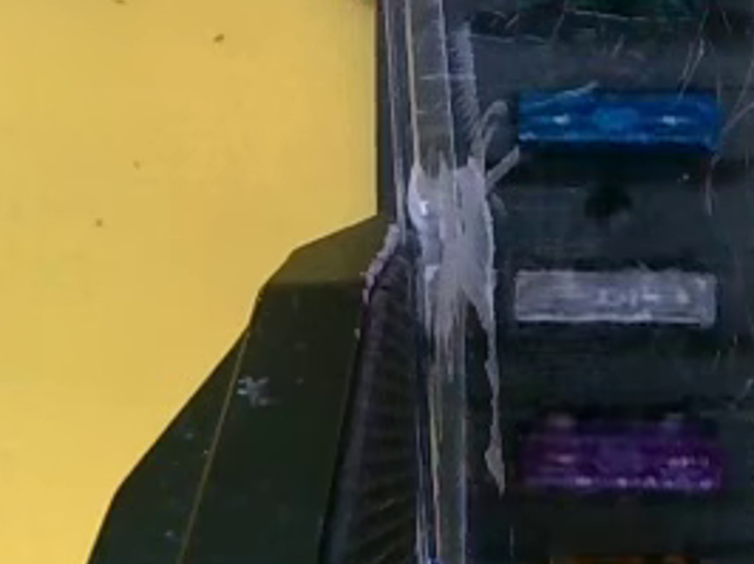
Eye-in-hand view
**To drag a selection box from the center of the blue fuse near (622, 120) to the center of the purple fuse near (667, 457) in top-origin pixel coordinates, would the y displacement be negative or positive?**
Positive.

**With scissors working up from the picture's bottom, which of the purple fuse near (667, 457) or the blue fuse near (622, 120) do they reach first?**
The purple fuse.

